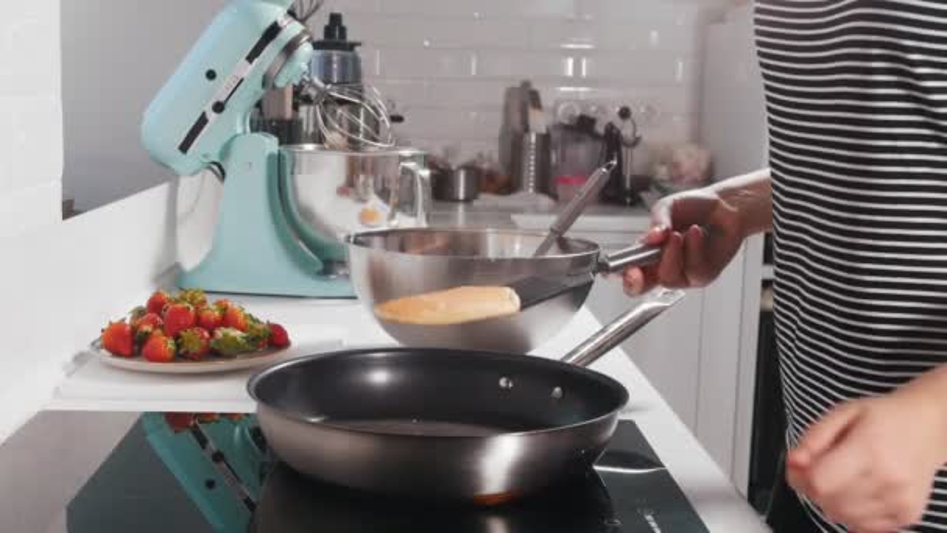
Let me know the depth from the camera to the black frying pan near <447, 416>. Approximately 155.8 cm.
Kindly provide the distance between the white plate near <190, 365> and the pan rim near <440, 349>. Approximately 30.4 cm.
